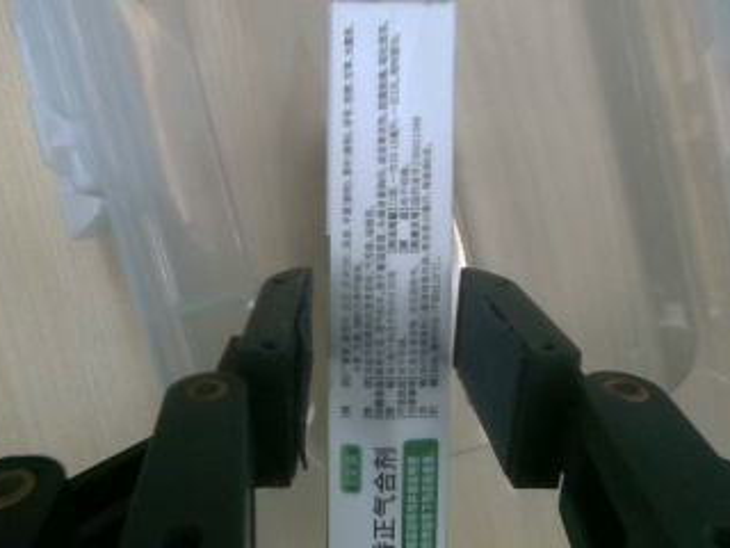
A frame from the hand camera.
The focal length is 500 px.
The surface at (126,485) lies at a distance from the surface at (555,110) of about 20.7 cm.
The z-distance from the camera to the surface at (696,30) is 21.2 cm.
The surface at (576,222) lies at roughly 21.6 cm from the camera.
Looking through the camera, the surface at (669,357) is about 22.6 cm away.
